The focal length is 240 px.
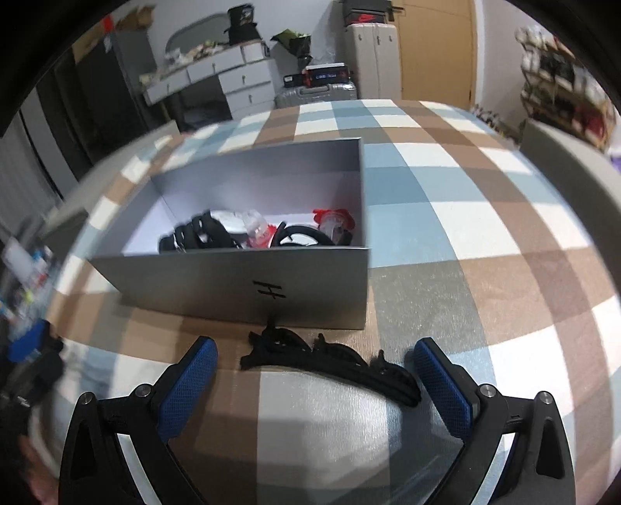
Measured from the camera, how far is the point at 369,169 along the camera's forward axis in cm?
22.3

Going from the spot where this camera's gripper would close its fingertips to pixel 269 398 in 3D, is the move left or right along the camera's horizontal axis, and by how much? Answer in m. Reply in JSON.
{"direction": "left", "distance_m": 0.025}

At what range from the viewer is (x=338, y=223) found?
154 mm

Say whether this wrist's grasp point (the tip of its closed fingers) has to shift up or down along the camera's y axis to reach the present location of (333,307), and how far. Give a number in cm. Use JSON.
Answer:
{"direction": "up", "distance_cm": 1.9}

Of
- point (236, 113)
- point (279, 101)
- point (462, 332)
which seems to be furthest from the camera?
point (236, 113)

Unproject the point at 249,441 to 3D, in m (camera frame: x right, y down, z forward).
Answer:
(-0.034, 0.087, 0.095)

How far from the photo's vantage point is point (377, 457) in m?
0.083

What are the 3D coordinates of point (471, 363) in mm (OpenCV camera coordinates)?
(83, 50, 102)

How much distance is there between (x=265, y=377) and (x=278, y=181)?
0.427ft

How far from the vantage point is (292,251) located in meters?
0.083

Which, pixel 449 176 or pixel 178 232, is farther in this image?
pixel 449 176

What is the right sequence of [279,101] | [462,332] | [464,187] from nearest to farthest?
[462,332]
[464,187]
[279,101]

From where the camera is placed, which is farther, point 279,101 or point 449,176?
point 279,101

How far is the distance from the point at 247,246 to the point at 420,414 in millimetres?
150

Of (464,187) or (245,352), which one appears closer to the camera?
(245,352)

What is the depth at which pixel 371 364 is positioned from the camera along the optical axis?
0.112m

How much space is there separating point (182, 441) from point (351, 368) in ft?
0.351

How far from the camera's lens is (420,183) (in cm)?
19.9

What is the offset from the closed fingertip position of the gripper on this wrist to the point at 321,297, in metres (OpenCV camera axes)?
(0.001, -0.024, -0.025)

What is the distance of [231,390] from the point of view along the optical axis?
113 mm

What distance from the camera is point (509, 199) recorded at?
0.173 m

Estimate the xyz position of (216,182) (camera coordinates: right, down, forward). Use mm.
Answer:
(-78, -68, 166)

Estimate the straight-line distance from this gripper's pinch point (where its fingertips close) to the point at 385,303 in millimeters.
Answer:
42

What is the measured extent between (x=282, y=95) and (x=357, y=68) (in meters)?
0.519

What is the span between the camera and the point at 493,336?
0.107 meters

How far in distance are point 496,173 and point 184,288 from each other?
313 millimetres

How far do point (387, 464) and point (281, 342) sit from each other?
8.4 cm
